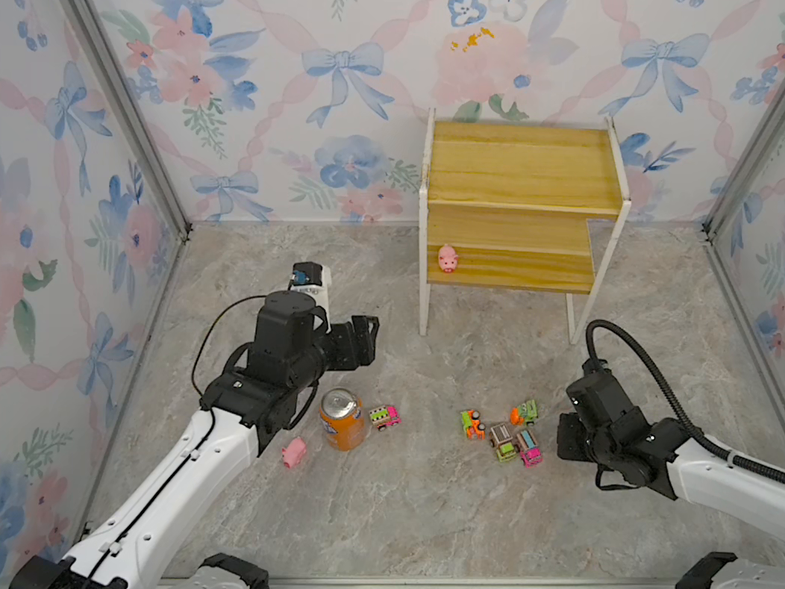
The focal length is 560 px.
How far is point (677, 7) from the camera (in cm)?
90.3
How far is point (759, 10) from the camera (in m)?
0.91
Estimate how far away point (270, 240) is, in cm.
121.3
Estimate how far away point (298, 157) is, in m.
1.14
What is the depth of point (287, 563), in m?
0.81
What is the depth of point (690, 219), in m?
1.27
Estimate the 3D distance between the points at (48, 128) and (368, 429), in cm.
67.3
